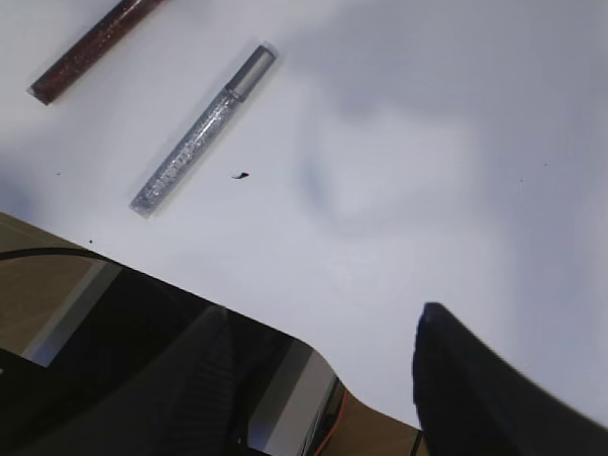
The arm brings its fingertips to the red glitter glue pen at (126, 15) by translating the gripper 0.108 m left, 0.058 m up and 0.216 m forward.
